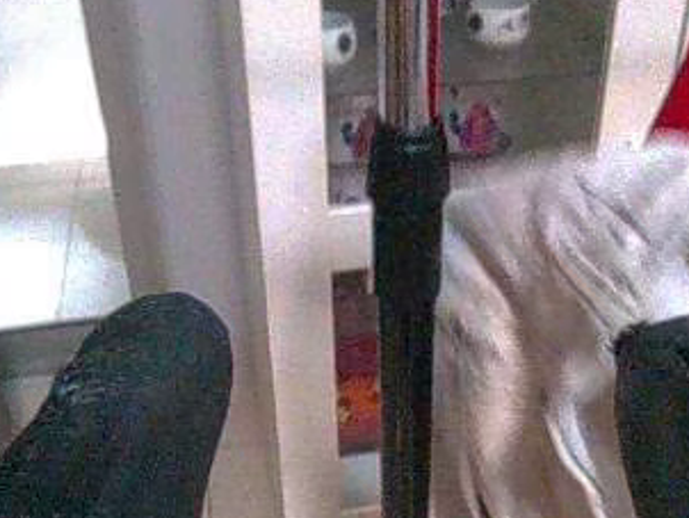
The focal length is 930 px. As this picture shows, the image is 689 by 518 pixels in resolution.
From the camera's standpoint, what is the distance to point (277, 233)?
2.642ft

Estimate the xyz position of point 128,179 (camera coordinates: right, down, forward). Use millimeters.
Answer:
(-263, -96, 1140)

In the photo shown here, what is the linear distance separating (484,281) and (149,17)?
2.443 feet

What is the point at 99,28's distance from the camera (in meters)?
1.030

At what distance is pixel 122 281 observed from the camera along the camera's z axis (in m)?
1.279

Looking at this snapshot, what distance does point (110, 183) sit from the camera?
3.789 feet

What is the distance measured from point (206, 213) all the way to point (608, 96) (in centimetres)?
53.6

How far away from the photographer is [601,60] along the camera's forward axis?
792mm

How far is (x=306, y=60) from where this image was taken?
2.387 ft

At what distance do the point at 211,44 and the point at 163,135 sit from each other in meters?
0.128

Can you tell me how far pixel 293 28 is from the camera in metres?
0.711

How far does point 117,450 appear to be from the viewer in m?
0.072

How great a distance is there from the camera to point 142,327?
9.4 cm

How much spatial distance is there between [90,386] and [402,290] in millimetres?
303

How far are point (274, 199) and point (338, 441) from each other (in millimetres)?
294

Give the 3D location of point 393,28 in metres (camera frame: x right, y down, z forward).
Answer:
(0.017, -0.081, 0.329)

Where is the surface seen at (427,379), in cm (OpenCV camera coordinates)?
(3.6, 5.3, 40.8)

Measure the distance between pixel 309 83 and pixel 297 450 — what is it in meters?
0.390
